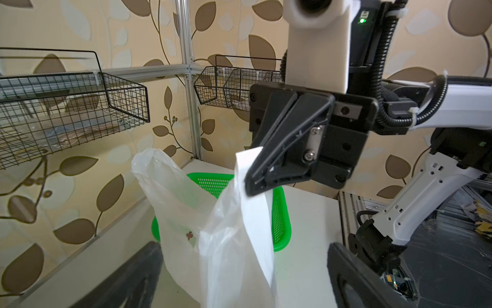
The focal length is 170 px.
Operator: Range to the white handle strip @ (252, 213)?
a) 15.5 centimetres
b) 10.8 centimetres
c) 22.3 centimetres
Robot: b) 10.8 centimetres
Operator: Looking at the wrist camera feed, what's the up/down separation between the white handle strip @ (252, 213) and the gripper's pointing line (centimeters)?
Robot: 0.8 centimetres up
